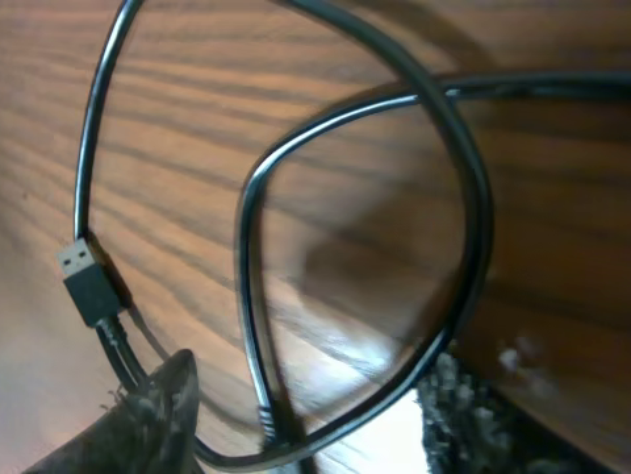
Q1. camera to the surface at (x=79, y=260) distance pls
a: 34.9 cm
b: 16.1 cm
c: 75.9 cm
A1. b: 16.1 cm

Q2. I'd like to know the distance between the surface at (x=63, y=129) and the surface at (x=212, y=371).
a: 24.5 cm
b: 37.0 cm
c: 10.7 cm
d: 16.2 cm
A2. c: 10.7 cm

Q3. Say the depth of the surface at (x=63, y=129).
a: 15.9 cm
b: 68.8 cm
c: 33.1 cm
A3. a: 15.9 cm

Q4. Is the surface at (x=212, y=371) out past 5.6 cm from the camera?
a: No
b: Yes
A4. b: Yes

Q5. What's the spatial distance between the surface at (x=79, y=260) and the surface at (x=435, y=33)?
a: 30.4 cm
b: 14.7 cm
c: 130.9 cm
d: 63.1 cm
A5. b: 14.7 cm

